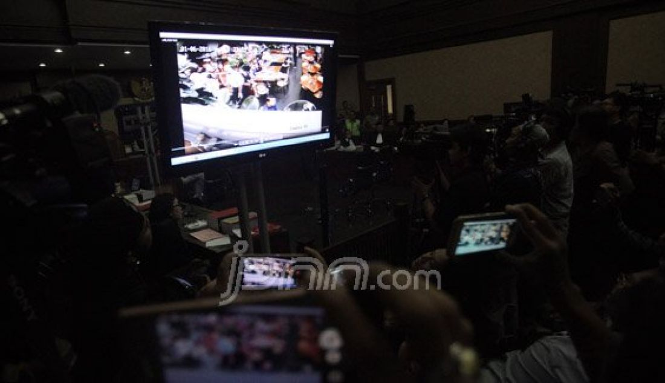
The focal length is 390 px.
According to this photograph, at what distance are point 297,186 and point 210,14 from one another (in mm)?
3821

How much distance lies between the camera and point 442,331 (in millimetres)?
394

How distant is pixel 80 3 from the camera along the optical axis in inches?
218

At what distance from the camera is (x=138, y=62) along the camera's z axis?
8.35 m

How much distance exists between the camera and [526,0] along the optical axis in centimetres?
788

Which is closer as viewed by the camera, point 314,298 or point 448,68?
point 314,298

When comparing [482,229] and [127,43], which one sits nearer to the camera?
[482,229]

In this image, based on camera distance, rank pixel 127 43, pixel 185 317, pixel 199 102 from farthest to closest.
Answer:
pixel 127 43 > pixel 199 102 > pixel 185 317

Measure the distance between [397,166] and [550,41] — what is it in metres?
3.96

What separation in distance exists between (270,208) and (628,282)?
232 inches

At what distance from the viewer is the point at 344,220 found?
625cm

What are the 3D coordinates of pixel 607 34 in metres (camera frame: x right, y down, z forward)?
(5.06, -2.89, 7.18)

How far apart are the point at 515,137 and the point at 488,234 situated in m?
1.47

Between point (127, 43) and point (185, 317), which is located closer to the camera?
point (185, 317)

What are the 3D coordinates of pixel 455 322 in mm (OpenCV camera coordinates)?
(129, 138, 410)

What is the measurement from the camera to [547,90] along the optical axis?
316 inches

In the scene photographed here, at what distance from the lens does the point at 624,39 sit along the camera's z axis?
704 centimetres

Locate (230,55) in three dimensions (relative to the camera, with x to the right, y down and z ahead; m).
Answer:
(-0.34, -0.45, 1.29)

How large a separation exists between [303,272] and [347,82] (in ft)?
36.3

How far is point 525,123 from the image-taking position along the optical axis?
2.57 metres

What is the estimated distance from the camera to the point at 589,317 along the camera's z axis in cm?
81

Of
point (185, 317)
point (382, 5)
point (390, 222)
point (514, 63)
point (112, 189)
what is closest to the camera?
point (185, 317)

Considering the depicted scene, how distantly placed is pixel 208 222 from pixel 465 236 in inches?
114
